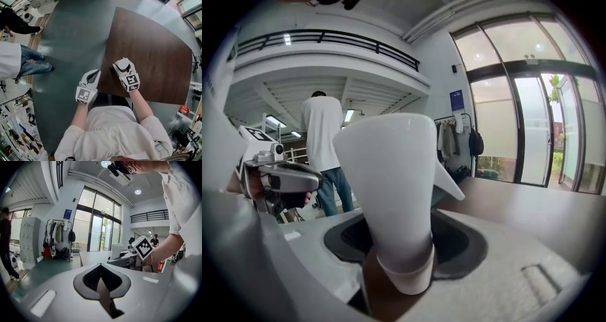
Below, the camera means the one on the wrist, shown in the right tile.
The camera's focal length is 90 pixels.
Tell me the distance between the camera and pixel (392, 104).
Options: 3.7 feet | 10.1 feet | 6.1 feet | 16.8 feet
10.1 feet
Tell me the distance between the camera and pixel (348, 81).
Options: 1.1 feet | 8.5 feet | 4.3 feet | 2.2 feet
4.3 feet
Tell me the distance between the camera and pixel (439, 88).
Options: 6.2 feet | 1.3 feet | 2.8 feet
6.2 feet
Tell me the distance between the camera and pixel (417, 108).
Options: 11.8 feet | 8.3 feet
8.3 feet
Tell me the distance between the camera and pixel (429, 89).
Options: 11.7 feet | 6.8 feet
6.8 feet
